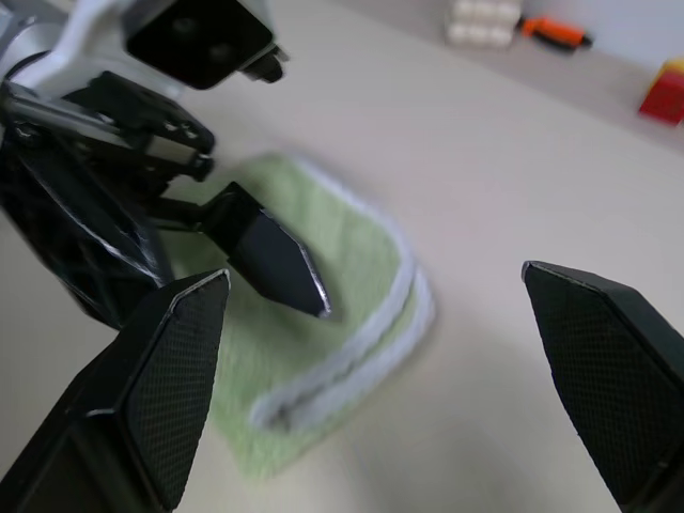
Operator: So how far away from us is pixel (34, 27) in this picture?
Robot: around 0.166m
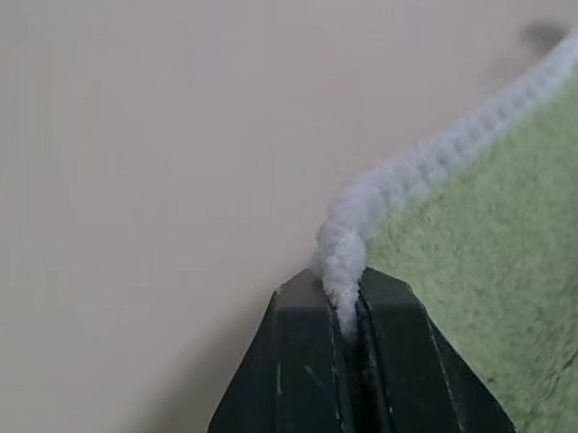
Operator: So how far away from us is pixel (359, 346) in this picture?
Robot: around 0.076m
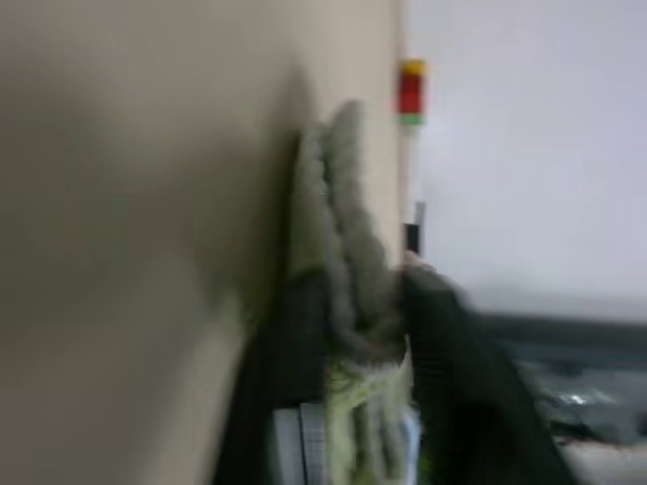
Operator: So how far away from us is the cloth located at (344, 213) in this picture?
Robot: around 0.104m
